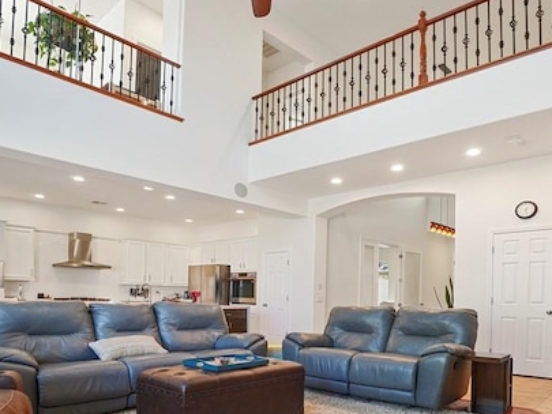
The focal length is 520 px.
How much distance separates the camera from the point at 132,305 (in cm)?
541

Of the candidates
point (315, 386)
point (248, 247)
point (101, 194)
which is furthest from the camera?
point (248, 247)

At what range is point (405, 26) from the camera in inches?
352

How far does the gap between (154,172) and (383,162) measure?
297 centimetres

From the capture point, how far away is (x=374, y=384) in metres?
4.77

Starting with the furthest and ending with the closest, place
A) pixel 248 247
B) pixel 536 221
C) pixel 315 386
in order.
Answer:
pixel 248 247, pixel 536 221, pixel 315 386

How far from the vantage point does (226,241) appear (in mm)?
11214

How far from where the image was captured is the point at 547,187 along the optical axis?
6.44m

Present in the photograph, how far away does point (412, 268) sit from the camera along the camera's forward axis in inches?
441

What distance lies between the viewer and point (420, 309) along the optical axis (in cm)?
536

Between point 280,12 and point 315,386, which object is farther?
point 280,12

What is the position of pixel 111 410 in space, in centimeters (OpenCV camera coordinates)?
(-133, 165, 437)

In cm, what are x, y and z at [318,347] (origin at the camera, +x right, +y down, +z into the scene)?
(45, 148, 554)

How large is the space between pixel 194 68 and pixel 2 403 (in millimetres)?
5439

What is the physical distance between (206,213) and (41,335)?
557 cm

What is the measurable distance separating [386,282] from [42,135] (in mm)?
7398

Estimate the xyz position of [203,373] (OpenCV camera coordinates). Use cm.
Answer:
(-51, 118, 380)

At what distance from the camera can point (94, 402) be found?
426 centimetres

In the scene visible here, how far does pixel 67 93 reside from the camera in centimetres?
585

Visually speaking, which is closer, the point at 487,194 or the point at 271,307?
the point at 487,194

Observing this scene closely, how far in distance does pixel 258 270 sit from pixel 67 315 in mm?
5345

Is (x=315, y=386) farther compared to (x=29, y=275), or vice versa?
(x=29, y=275)

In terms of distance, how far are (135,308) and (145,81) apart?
3.82m
